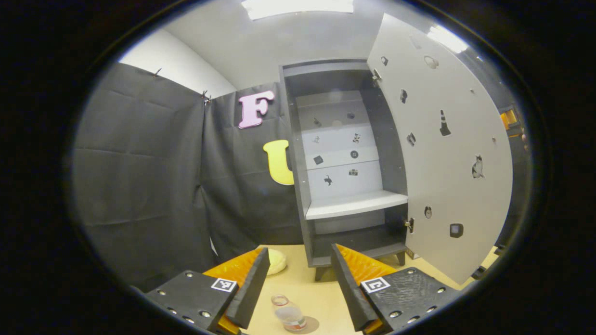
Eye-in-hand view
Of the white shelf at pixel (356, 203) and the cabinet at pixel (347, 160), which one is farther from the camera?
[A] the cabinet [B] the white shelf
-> A
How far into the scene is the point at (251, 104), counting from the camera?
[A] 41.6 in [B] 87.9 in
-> A
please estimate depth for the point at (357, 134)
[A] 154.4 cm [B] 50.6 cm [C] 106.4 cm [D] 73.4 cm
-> D
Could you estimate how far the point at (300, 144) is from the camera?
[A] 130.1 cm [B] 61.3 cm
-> B
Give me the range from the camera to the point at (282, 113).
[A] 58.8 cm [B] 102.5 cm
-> B
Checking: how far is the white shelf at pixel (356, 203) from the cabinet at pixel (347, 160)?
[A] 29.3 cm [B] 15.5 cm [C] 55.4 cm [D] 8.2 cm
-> A
